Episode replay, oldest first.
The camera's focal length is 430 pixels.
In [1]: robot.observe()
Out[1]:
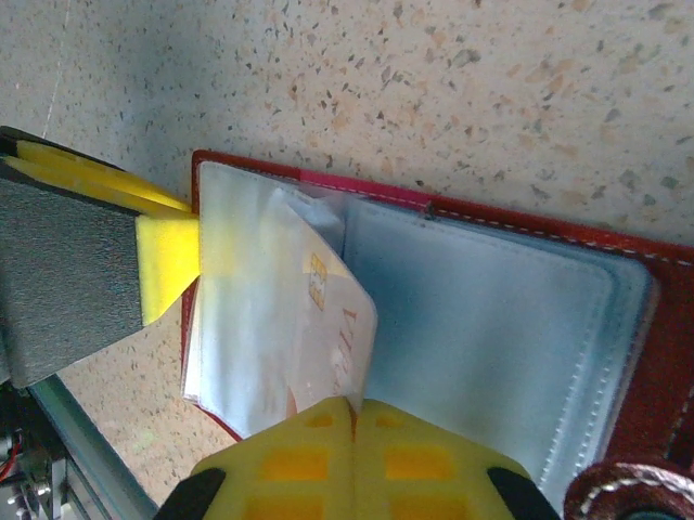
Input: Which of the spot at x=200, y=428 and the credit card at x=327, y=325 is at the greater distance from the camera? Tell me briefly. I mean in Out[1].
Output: It's the spot at x=200, y=428.
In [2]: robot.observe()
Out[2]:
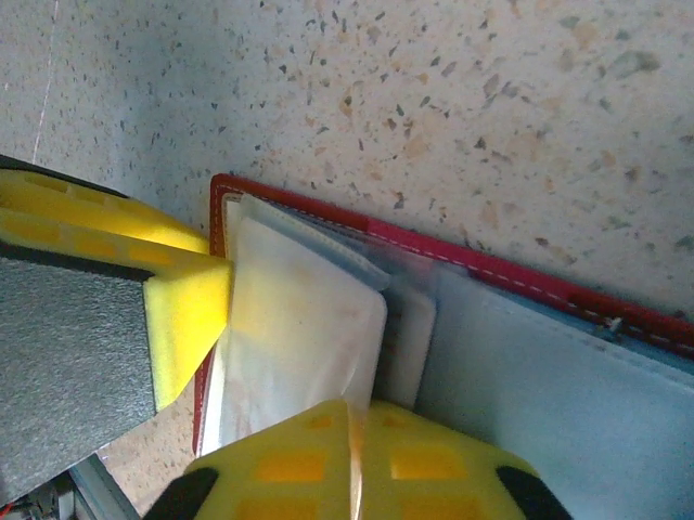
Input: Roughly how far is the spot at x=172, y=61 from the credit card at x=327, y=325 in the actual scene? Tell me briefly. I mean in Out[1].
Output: I'd say 130 mm.
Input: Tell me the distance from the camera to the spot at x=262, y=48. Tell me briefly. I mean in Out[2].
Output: Roughly 108 mm from the viewpoint.
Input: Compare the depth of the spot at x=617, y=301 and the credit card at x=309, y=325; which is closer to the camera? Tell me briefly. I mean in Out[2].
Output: That would be the spot at x=617, y=301.
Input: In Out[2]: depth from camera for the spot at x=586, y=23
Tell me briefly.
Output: I'd estimate 63 mm.
